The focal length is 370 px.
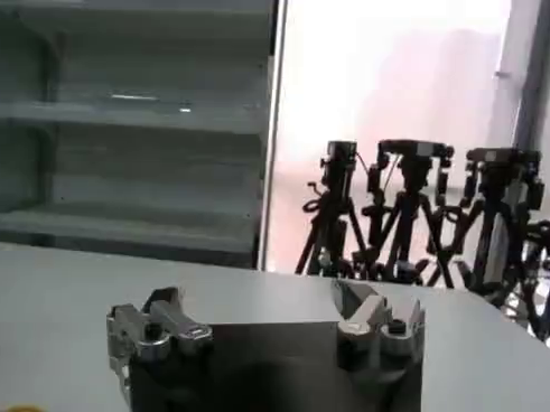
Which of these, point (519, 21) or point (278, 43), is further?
point (519, 21)

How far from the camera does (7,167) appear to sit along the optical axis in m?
1.273

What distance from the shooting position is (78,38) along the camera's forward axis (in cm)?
143.1

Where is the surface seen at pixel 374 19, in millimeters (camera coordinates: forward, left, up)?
(1580, -413, 776)

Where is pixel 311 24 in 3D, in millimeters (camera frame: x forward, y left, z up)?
(1569, -152, 758)

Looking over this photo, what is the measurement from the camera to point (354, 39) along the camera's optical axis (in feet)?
5.210

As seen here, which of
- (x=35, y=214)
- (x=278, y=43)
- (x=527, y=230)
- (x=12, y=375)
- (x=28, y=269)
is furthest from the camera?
(x=35, y=214)

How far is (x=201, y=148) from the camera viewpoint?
1.466 meters

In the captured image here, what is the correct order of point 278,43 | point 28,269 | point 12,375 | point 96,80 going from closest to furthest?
1. point 12,375
2. point 28,269
3. point 278,43
4. point 96,80

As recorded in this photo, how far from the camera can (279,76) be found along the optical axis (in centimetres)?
102.2

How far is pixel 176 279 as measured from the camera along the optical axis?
1.973 ft

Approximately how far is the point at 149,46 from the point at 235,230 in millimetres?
816

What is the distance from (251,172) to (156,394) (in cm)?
136.9

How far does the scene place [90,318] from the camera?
17.39 inches

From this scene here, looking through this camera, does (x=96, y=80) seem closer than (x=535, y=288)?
No

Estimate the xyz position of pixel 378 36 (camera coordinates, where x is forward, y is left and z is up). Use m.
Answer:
(1.591, -0.430, 0.711)

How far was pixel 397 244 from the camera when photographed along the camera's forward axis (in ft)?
4.128

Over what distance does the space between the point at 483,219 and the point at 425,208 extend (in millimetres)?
216

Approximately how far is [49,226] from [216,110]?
0.743m

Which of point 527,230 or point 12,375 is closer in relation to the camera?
point 12,375

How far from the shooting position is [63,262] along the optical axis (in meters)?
0.632

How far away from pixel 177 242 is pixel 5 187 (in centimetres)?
69.7

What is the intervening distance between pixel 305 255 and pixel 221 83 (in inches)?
29.68
